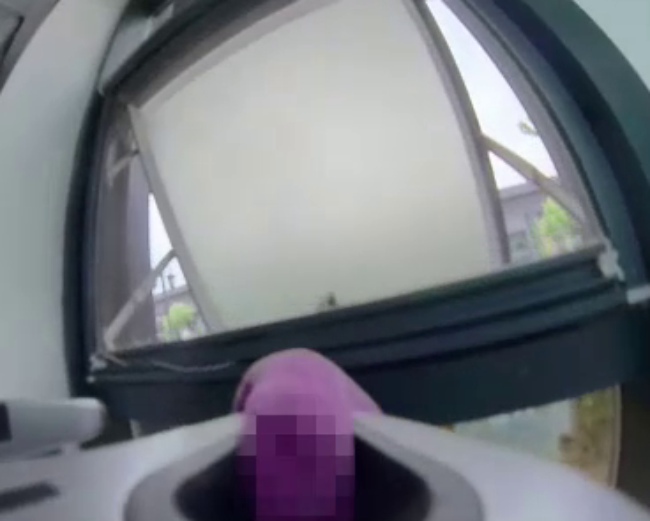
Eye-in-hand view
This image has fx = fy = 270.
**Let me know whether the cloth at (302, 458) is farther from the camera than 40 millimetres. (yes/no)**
Yes.

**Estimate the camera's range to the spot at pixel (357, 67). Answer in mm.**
521

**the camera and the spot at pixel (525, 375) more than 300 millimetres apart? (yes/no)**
No.

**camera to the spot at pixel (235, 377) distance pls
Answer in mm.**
270

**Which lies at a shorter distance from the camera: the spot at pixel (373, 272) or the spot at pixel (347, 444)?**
spot at pixel (347, 444)

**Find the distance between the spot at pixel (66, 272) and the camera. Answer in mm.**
431

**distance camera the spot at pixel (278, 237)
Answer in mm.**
627

